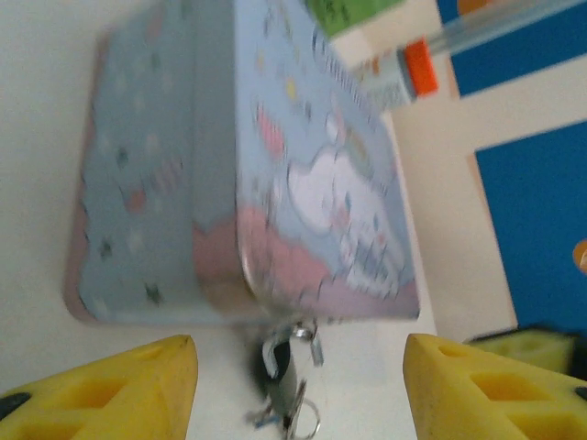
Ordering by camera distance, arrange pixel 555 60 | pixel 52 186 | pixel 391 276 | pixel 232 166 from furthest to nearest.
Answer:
pixel 555 60 → pixel 391 276 → pixel 52 186 → pixel 232 166

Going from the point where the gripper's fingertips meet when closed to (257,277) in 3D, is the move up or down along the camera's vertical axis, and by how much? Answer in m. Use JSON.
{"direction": "up", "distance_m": 0.021}

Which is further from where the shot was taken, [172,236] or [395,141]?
[395,141]

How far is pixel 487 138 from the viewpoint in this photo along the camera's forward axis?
66.9 centimetres

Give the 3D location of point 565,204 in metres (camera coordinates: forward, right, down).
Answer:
(0.601, 0.457, -0.025)

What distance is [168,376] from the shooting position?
0.08 metres

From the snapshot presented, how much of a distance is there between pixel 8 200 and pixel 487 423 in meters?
0.14

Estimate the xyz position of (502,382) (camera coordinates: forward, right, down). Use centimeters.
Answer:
(7.1, 4.2, 3.3)

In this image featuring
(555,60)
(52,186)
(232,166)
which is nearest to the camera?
(232,166)

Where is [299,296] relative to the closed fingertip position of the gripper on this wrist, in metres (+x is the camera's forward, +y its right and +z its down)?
(0.005, 0.000, -0.014)

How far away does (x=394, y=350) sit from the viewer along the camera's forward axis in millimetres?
401

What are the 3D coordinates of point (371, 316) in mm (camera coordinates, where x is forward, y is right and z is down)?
(144, 31, 39)

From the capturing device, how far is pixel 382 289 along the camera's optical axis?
0.16m

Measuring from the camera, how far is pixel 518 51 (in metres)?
0.66

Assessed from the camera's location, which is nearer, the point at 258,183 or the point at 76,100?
the point at 258,183

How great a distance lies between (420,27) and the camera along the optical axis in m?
0.67

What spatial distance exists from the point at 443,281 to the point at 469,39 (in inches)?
18.32

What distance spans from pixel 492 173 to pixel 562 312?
0.26 metres

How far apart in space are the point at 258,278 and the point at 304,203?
0.121 feet

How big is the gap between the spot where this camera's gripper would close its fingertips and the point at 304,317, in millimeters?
14

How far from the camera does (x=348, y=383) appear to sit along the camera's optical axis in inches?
11.16

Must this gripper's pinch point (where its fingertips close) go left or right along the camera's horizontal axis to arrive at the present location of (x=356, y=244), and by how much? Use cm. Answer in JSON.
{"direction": "right", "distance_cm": 2.4}

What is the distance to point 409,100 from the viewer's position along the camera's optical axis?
1.117ft

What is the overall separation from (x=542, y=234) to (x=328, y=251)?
64.1 cm

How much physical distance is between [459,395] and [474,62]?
30.86 inches

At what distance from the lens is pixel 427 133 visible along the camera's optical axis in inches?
28.35
